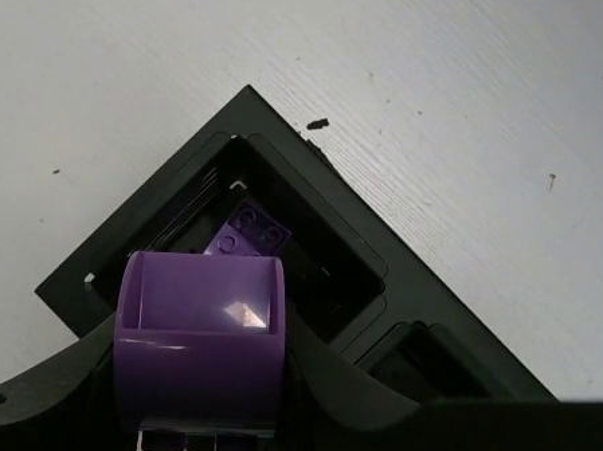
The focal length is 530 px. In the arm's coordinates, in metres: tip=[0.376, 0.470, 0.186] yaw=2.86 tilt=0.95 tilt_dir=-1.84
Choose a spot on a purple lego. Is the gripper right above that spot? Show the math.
Purple lego: pixel (199, 322)
Spot straight below the gripper: (209, 305)
Offset right in the picture ~ 0.001 m
Offset up in the picture ~ -0.002 m
Picture right, in the arm's axes = (cos(yaw), sin(yaw)) = (cos(2.86), sin(2.86)) = (-0.961, 0.278)
Picture up, in the arm's axes = (-sin(yaw), cos(yaw)) = (-0.278, -0.961)
Move = offset right * picture right + offset up * picture up = 0.001 * (-0.961, 0.278) + (-0.002) * (-0.278, -0.961) = (0.000, 0.002) m
New position = tip + move = (0.376, 0.470) + (0.000, 0.002) = (0.376, 0.472) m
Length of the move = sqrt(0.000**2 + 0.002**2) = 0.002 m
Lined up (within 0.02 m)? 0.002 < 0.02, so yes
